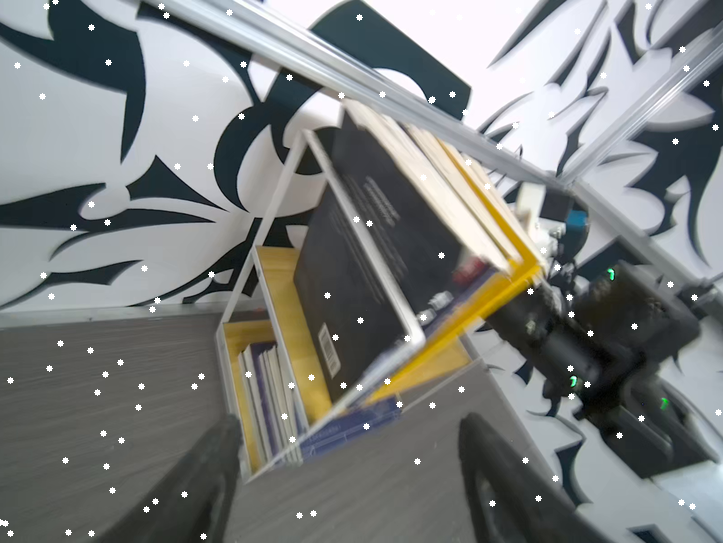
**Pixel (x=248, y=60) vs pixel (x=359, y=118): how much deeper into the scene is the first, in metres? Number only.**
0.08

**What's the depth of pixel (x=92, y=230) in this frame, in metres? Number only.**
0.35

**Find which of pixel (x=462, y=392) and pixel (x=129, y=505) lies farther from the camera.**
pixel (x=462, y=392)

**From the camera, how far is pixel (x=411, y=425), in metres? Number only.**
0.61

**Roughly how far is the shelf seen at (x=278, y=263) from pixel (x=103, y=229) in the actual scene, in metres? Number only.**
0.22

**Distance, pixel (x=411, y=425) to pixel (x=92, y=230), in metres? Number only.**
0.59

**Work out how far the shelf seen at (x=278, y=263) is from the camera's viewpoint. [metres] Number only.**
0.37

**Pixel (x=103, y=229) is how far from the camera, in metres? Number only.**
0.35

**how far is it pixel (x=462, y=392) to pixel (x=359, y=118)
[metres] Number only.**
0.70

